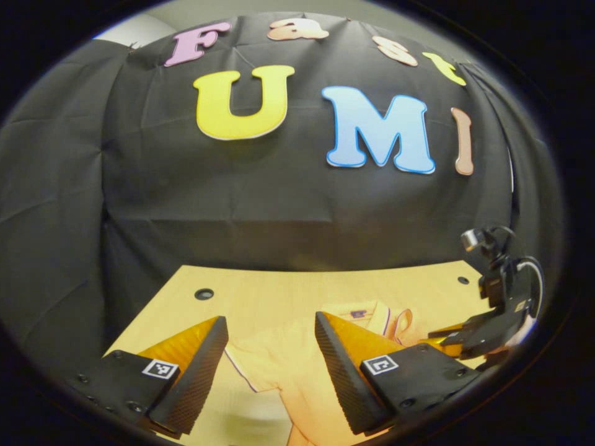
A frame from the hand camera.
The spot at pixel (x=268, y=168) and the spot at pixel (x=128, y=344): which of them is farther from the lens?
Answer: The spot at pixel (x=268, y=168).
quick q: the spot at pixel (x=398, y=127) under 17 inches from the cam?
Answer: No.
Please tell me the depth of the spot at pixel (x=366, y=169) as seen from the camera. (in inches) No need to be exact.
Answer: About 23 inches.
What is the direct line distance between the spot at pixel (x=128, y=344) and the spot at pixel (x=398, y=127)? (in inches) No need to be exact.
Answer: About 41 inches.
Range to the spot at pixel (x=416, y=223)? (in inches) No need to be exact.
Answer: About 23 inches.
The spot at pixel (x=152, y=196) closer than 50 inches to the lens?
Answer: Yes.
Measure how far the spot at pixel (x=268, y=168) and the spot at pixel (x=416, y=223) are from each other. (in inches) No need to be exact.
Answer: About 21 inches.
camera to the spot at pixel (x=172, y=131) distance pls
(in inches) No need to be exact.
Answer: About 21 inches.
